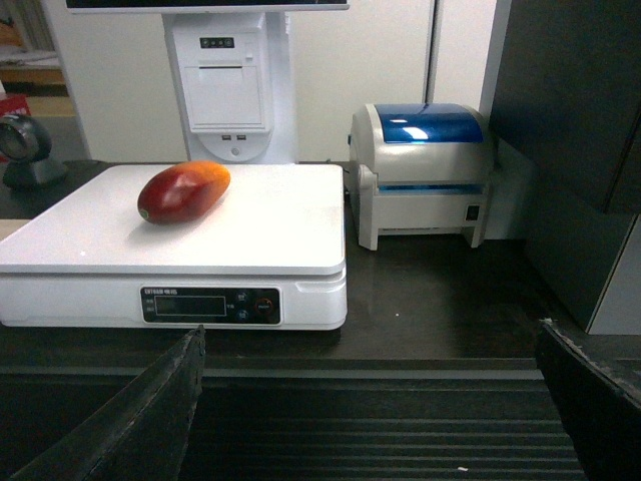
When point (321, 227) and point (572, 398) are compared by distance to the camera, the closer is point (572, 398).
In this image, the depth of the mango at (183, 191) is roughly 415 millimeters.
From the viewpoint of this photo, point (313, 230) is 425 millimeters away.
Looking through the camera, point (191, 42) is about 562 millimeters away.
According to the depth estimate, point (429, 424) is 427 millimeters from the camera.
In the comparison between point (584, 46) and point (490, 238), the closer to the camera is point (584, 46).
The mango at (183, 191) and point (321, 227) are 146 millimeters apart.
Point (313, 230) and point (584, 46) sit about 278 millimeters from each other.
